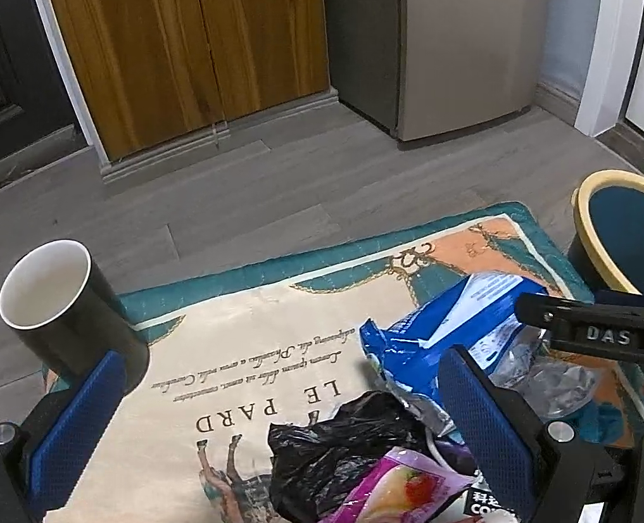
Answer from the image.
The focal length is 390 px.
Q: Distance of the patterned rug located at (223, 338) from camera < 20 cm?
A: No
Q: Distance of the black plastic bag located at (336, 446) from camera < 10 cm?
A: No
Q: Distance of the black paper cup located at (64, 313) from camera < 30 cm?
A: Yes
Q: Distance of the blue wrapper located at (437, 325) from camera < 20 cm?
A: No
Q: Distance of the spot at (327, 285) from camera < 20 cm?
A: No
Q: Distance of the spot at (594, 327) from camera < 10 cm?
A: No
